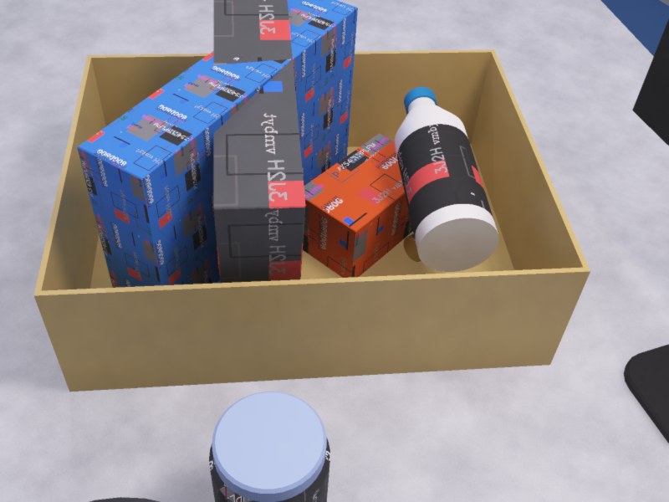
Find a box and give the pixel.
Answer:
[258, 151]

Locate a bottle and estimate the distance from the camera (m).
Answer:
(442, 186), 0.611 m

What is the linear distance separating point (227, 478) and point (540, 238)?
346 mm

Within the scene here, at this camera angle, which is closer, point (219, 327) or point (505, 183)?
point (219, 327)

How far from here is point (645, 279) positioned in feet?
2.395

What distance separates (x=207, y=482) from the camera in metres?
0.570

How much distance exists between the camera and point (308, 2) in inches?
26.01

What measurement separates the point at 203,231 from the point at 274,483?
0.218 m

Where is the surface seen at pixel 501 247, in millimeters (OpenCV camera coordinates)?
(162, -4, 747)

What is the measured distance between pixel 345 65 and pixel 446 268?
0.673 feet

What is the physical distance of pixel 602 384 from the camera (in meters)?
0.646

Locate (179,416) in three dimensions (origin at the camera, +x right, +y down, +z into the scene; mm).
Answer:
(-123, 131, 607)

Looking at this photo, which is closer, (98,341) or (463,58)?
(98,341)

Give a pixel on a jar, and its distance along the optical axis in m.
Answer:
[270,451], 0.466 m

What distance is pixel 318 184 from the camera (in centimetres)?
69.5

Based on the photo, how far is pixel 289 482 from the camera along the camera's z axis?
45.2 cm

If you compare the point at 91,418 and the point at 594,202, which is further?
the point at 594,202

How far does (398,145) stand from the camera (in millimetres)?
678

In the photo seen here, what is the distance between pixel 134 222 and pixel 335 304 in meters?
0.156

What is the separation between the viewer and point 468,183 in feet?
2.017
